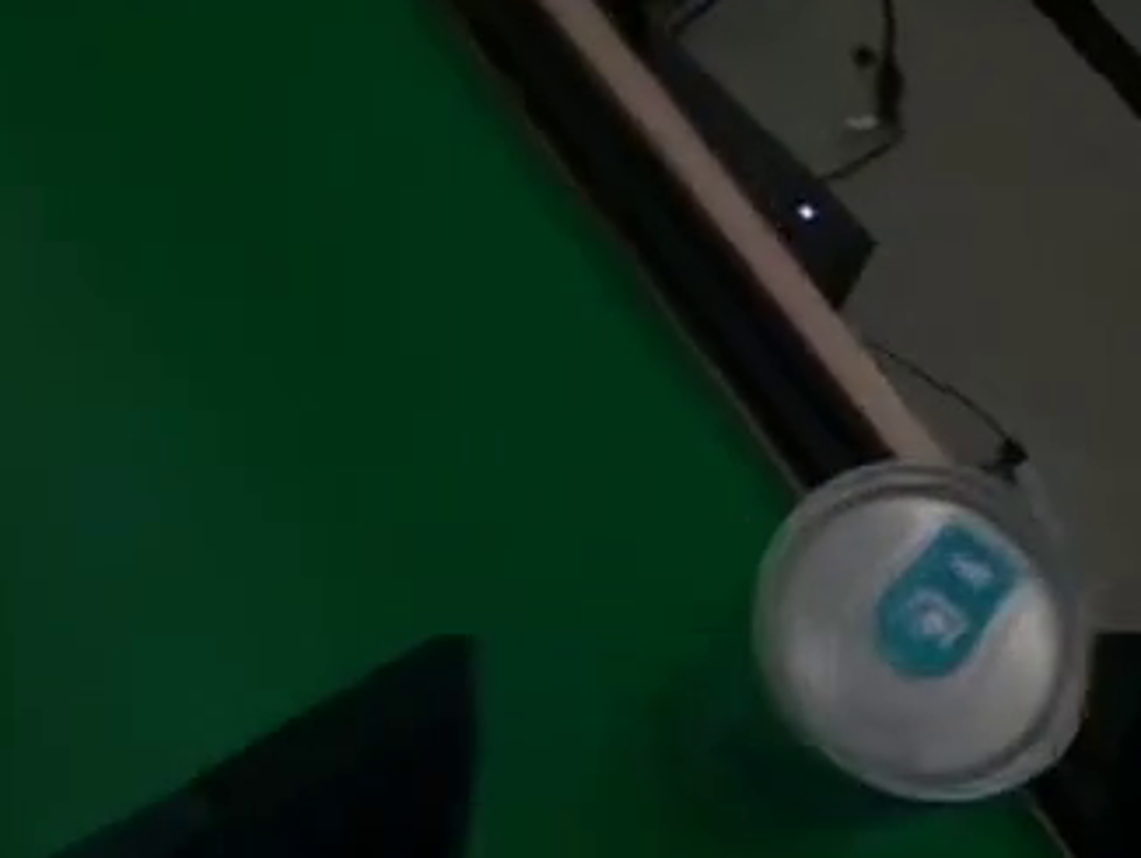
Query: For a two-finger grasp, how wide is the can seen at (922, 618)? Tell me briefly.
Result: 0.053 m, roughly.
